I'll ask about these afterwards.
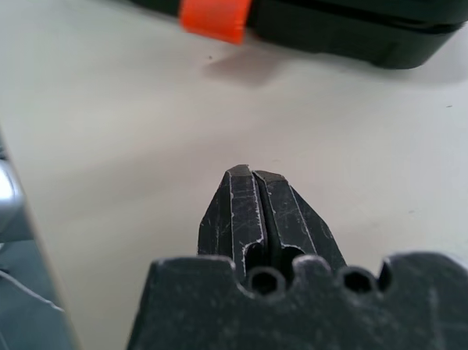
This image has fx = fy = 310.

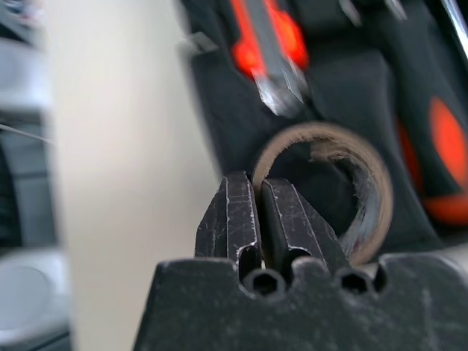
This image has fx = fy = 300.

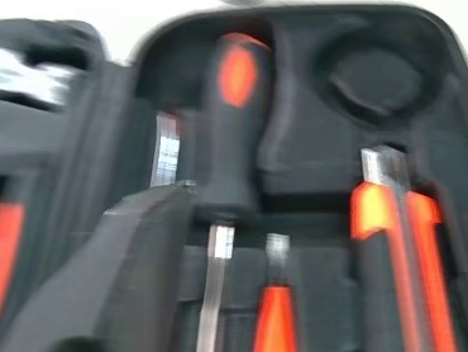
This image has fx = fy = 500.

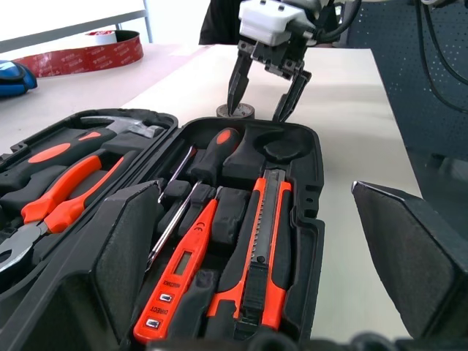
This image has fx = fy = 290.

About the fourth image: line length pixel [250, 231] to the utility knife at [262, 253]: 18 millimeters.
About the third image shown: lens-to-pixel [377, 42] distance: 212 millimeters.
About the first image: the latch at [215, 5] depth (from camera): 132 millimeters.
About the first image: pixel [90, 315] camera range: 103 millimeters.
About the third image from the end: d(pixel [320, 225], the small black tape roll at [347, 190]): 51 millimeters.
